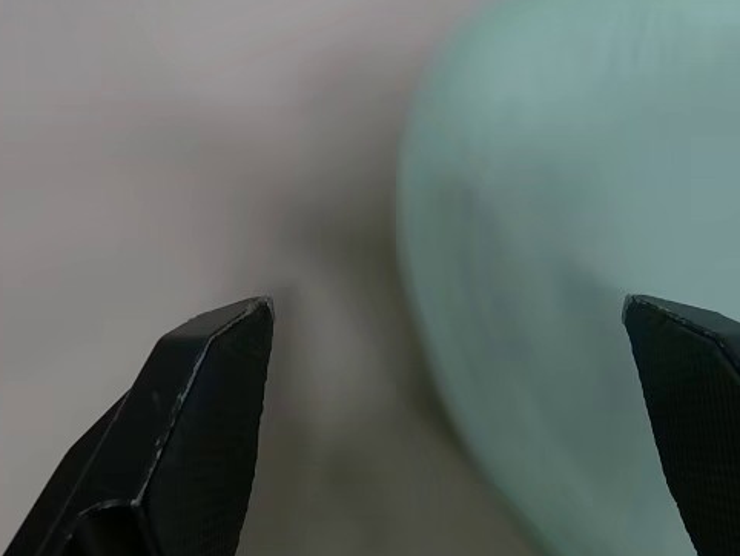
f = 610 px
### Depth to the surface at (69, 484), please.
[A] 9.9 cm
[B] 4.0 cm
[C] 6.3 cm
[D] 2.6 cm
[C]

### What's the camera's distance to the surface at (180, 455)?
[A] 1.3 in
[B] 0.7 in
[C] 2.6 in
[C]

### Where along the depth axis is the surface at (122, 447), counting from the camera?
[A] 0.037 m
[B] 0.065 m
[B]

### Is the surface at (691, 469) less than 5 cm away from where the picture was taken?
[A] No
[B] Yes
[A]

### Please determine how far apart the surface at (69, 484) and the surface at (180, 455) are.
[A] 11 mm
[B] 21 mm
[A]

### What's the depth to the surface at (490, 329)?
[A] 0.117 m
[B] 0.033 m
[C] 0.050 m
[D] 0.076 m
[A]

